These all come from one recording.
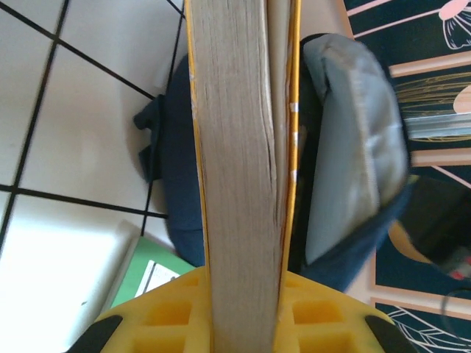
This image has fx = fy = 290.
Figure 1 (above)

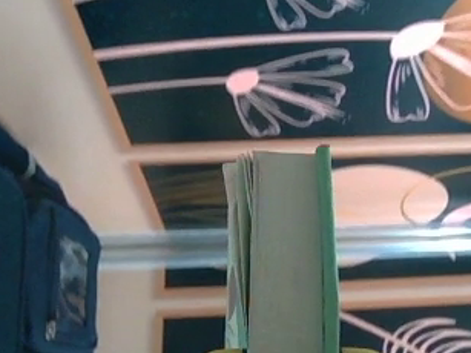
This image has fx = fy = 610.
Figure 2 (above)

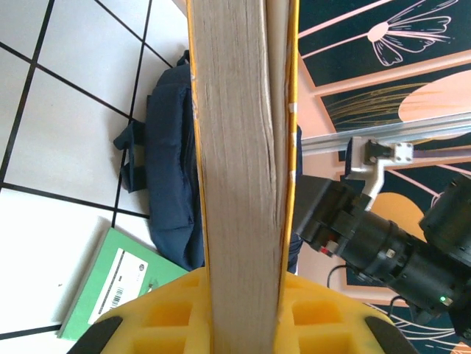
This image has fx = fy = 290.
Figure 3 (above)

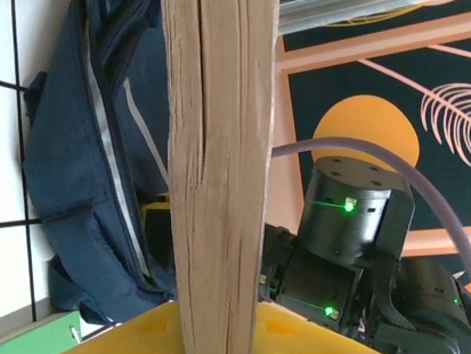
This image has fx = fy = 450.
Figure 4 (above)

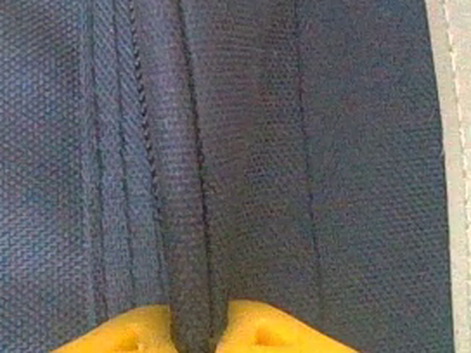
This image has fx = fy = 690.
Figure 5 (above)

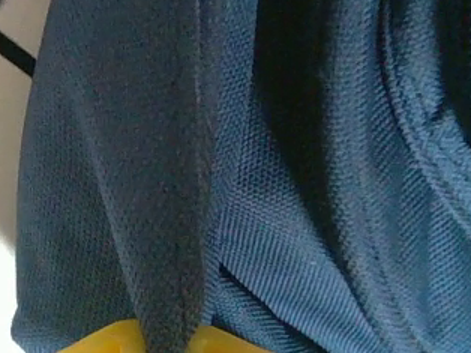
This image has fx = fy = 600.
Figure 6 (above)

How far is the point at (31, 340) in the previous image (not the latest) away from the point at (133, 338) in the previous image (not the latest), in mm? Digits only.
30

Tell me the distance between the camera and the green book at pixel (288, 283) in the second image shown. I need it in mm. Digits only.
92

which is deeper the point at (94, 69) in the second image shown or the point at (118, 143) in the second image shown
point at (118, 143) in the second image shown

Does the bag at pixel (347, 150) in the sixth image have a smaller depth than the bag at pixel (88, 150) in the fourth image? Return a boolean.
true

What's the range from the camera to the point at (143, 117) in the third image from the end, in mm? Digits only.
380

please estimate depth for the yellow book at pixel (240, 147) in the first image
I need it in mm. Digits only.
53

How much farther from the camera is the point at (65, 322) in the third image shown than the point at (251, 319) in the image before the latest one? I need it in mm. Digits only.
139

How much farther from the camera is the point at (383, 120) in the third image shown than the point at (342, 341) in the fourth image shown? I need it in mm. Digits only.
704

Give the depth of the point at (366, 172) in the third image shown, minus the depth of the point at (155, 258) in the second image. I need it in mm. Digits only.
-647

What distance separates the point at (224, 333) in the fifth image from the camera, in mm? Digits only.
84

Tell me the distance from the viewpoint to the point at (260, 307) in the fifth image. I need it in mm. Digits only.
90

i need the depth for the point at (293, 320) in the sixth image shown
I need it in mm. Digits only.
148

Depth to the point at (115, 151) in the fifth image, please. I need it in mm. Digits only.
107

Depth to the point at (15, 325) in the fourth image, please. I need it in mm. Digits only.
297

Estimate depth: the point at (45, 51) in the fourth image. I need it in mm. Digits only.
357

